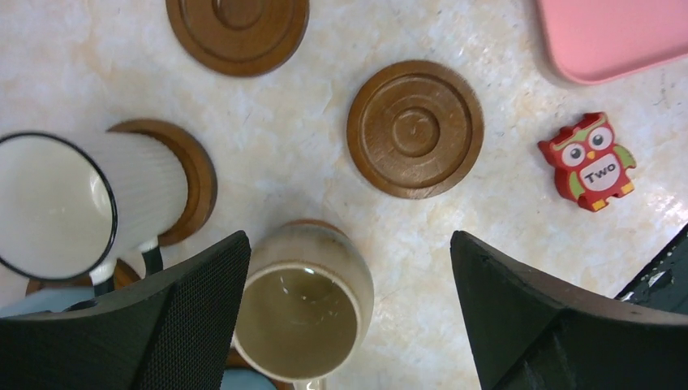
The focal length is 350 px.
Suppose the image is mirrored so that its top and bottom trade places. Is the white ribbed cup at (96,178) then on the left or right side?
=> left
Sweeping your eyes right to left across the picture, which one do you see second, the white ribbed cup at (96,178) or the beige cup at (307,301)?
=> the white ribbed cup
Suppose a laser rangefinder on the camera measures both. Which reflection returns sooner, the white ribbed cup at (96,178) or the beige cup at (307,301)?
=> the white ribbed cup
